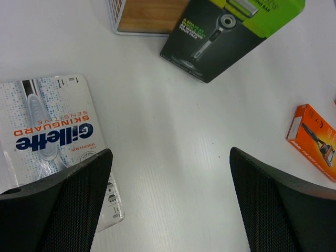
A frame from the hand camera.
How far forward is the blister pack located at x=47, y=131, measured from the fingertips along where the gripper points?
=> Around 7.1 cm to go.
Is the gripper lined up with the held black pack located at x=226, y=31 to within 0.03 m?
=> Nope
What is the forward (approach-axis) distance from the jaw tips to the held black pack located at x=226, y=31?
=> 16.5 cm forward.
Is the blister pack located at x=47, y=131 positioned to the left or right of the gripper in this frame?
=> Left, no doubt.
